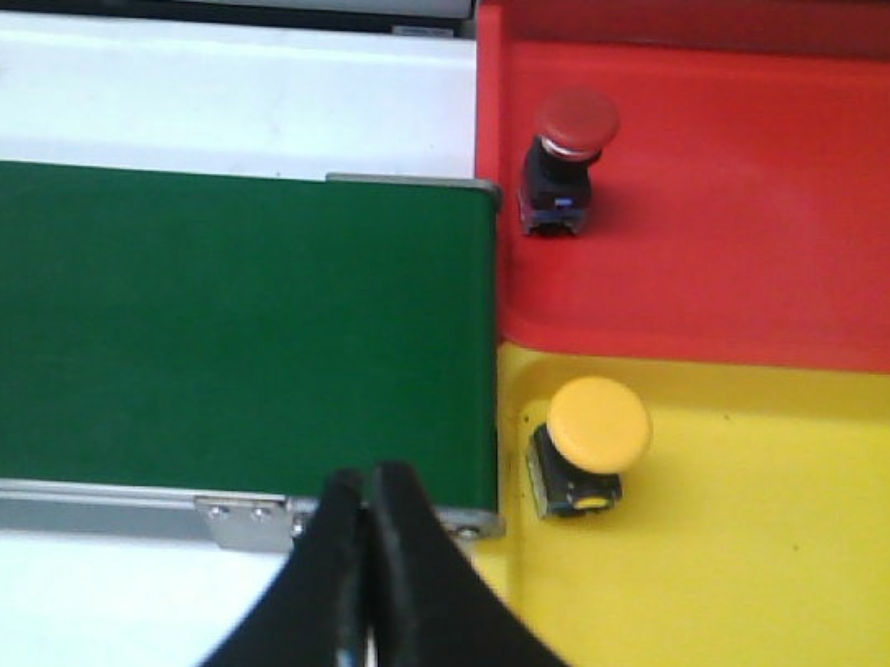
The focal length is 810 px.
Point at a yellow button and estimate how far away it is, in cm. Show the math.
Position in the image: (596, 418)
Opposite edges: (561, 387), (635, 460)
Apparent size = sqrt((635 - 561)^2 + (460 - 387)^2) = 104 px
True size ≈ 3.6 cm
Depth = focal length * true size / apparent size = 810 * 3.6 / 104 = 28.0 cm
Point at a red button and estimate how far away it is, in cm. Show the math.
Position in the image: (575, 115)
Opposite edges: (537, 119), (618, 119)
Apparent size = 618 - 537 = 81 px
True size ≈ 3.6 cm
Depth = focal length * true size / apparent size = 810 * 3.6 / 81 = 36.0 cm
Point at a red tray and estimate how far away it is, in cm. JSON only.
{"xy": [736, 242], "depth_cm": 42.7}
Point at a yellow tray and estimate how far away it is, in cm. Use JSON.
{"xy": [728, 595], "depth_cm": 33.8}
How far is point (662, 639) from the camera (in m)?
0.330
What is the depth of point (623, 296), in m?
0.410
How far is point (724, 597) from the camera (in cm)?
33.8
